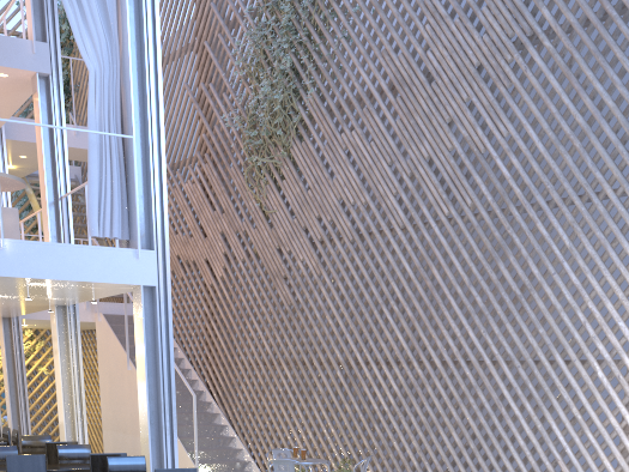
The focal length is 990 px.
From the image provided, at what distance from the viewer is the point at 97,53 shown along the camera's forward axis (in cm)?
566

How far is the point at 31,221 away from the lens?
11.3 m

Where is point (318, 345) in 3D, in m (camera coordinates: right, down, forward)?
(0.02, 0.70, 7.36)

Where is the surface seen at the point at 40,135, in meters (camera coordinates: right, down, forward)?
(-1.73, -0.55, 7.29)

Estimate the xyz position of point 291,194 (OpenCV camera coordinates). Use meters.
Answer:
(-0.15, -0.25, 7.74)

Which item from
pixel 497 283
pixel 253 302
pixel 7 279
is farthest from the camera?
pixel 253 302

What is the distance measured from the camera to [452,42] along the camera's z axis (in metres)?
6.42

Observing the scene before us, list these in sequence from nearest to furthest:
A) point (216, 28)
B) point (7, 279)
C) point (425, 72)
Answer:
point (7, 279) < point (425, 72) < point (216, 28)

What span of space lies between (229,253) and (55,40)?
186 centimetres

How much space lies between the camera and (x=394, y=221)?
265 inches

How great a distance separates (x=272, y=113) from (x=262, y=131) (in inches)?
6.7

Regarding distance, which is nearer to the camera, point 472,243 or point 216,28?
point 472,243

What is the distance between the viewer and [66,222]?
23.7ft

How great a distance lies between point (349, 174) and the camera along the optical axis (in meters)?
7.17

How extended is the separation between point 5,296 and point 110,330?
256 cm

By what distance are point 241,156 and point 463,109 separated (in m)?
2.50

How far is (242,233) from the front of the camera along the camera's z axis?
831 centimetres

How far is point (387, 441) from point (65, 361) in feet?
7.49

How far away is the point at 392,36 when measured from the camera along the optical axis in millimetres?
6998

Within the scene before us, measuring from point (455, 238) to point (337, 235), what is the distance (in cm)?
130

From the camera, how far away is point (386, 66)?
22.7ft

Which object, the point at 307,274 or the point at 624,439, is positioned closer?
the point at 624,439

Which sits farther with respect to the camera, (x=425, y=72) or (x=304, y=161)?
(x=304, y=161)
